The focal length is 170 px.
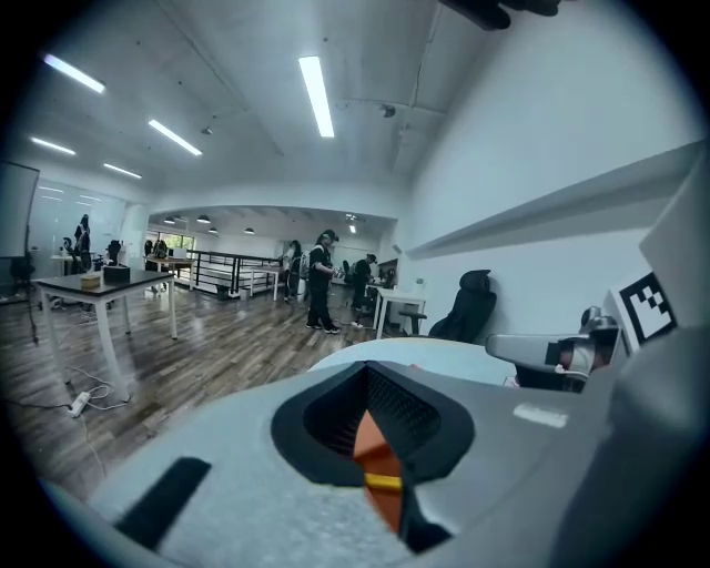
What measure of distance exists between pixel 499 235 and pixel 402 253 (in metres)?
2.23

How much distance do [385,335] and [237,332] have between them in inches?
83.41

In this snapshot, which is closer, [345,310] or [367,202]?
[367,202]

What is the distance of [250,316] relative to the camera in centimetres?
246.2

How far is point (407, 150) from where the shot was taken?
2241 millimetres

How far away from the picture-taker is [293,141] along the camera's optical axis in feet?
8.25

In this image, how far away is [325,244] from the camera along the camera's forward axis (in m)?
2.43

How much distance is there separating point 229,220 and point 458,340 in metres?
6.20

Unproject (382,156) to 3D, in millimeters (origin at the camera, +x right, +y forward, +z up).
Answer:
(444, 2708, 2371)

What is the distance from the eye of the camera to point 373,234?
514.1 centimetres

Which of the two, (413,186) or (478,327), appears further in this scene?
(413,186)

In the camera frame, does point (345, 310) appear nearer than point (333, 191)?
No

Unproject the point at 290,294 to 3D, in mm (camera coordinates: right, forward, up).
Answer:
(-1678, 3925, -296)

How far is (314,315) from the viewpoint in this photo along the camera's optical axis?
8.136ft

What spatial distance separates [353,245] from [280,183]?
2759mm

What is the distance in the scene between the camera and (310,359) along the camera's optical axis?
1.65 metres

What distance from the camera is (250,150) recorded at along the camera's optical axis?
2.71m

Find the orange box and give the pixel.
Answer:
(377, 445)
